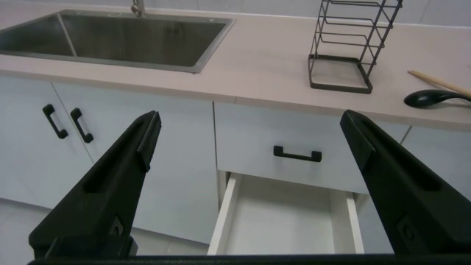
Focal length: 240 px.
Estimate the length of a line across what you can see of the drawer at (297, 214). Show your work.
Real span ≈ 33.0 cm
Edges: (219, 214), (356, 214)
Apparent span = 356 - 219 = 137 px
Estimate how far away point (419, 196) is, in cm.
7.8
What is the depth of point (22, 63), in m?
0.569
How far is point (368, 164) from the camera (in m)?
0.108
